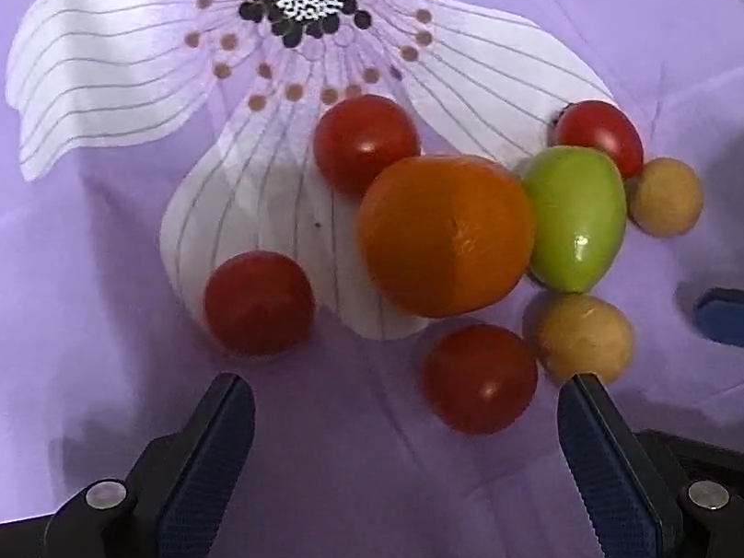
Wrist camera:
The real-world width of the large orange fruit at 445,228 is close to 43 millimeters.
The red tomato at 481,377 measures 27 millimeters across.
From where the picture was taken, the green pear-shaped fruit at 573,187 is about 150 millimeters away.
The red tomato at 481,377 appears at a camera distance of 131 millimeters.
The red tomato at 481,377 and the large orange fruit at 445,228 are 36 millimeters apart.
